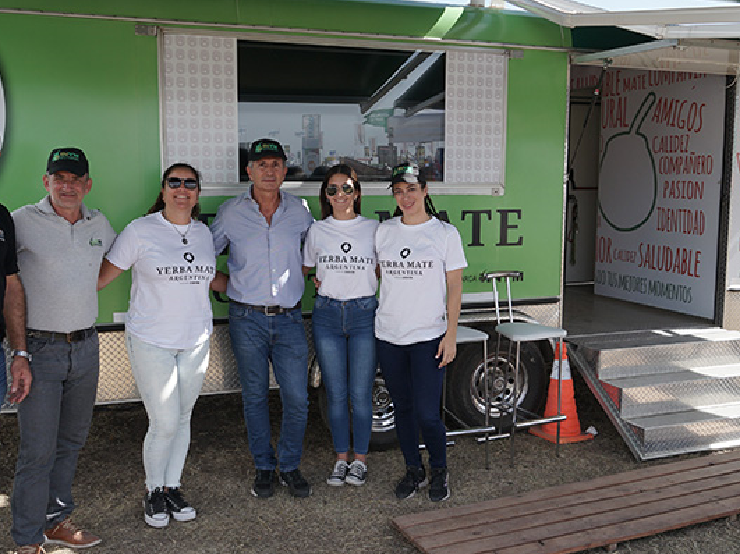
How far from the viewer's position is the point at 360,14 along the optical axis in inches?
164

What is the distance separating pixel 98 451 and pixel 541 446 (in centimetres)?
272

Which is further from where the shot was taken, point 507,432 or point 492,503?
point 507,432

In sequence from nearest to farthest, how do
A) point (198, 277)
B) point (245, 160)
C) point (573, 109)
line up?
point (198, 277) → point (245, 160) → point (573, 109)

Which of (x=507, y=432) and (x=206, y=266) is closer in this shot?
(x=206, y=266)

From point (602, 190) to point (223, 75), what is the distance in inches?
162

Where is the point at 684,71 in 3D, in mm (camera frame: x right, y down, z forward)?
(2217, -1449, 5348)

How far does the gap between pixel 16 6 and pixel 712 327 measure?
4844 mm

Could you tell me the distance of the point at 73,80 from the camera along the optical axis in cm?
370

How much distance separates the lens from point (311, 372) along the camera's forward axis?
4.30 meters

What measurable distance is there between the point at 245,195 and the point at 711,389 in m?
3.20

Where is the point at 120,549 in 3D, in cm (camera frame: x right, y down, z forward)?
(-110, 120, 332)

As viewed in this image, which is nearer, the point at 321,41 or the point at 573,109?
the point at 321,41

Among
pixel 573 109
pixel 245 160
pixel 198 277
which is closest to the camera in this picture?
pixel 198 277

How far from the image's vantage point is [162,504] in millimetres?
3543

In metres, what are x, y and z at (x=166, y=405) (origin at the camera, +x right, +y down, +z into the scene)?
(-0.90, 0.57, 3.33)

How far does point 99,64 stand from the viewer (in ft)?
12.2

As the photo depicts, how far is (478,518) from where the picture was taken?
351 cm

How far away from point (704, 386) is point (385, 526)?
244cm

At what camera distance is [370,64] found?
13.9 ft

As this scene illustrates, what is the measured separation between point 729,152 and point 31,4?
4.57 metres

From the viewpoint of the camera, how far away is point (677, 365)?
497 cm

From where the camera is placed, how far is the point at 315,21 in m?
4.08
